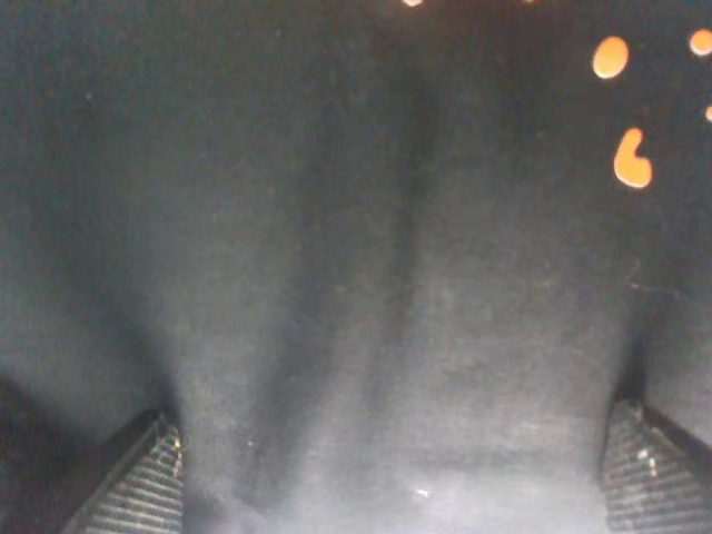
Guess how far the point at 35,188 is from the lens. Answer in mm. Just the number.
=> 106
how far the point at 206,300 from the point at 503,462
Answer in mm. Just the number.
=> 62
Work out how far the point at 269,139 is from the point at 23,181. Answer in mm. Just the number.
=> 39
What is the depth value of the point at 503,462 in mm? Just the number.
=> 125
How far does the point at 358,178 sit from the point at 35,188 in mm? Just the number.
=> 51
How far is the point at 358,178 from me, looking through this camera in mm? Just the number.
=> 103
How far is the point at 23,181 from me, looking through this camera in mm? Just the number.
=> 106
